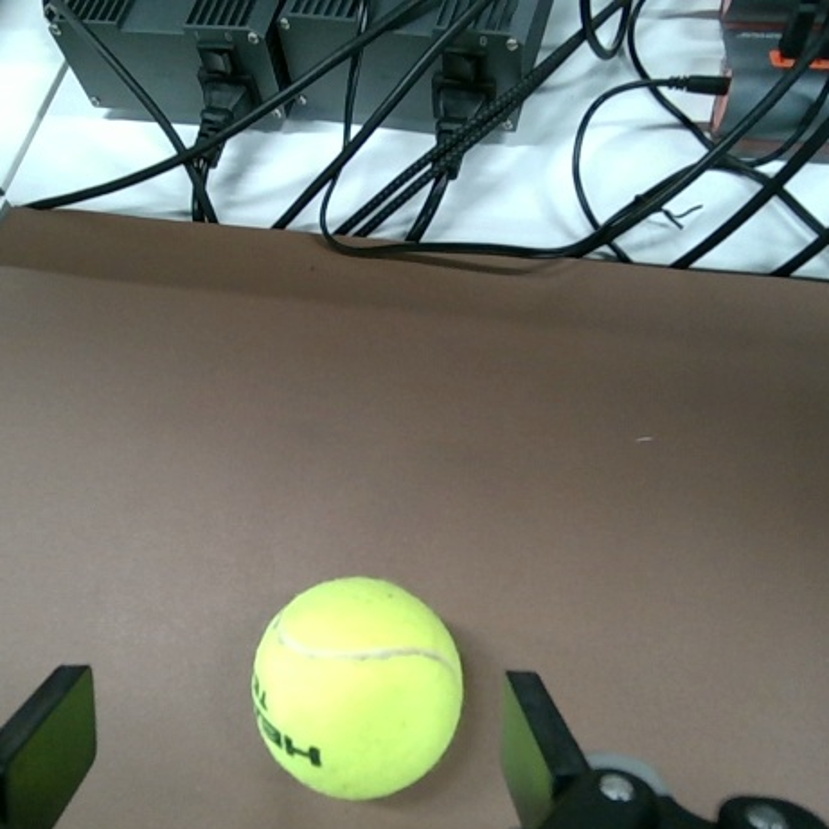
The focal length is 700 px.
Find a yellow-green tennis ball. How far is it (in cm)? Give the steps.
Position in the image: (355, 664)
Edges: (356, 578), (356, 799)
Apparent size = 799 - 578 = 221 px
True size ~ 6.4 cm
Distance from the camera = focal length * true size / apparent size = 700 * 6.4 / 221 = 20.3 cm
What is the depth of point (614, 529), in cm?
26.3
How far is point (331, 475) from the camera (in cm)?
28.8
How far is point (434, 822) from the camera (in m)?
0.231
